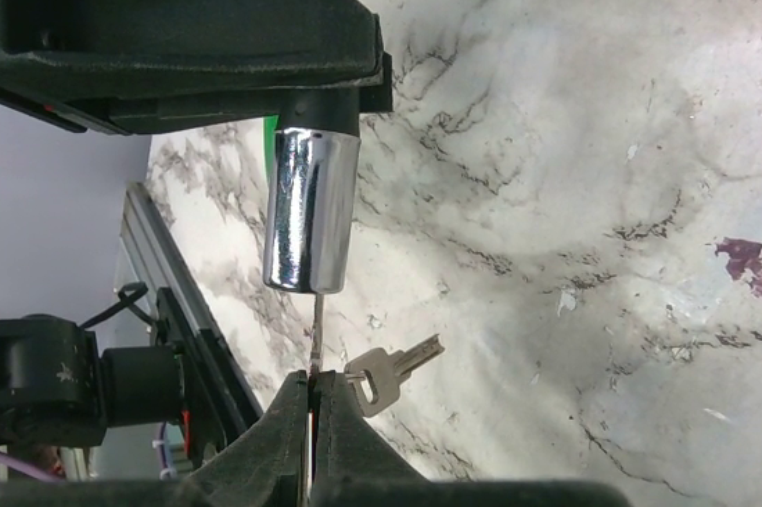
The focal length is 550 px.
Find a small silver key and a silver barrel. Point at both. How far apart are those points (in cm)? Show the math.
Small silver key: pixel (377, 371), depth ≈ 15.5 cm
Silver barrel: pixel (316, 161), depth ≈ 12.7 cm
Difference across the image ≈ 5.5 cm
Depth difference = 15.5 - 12.7 = 2.8 cm
Total distance = √(difference across the image² + depth difference²) = √(5.5² + 2.8²) = 6.2 cm
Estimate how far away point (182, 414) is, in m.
0.432
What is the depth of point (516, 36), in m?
0.175
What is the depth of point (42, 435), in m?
0.367
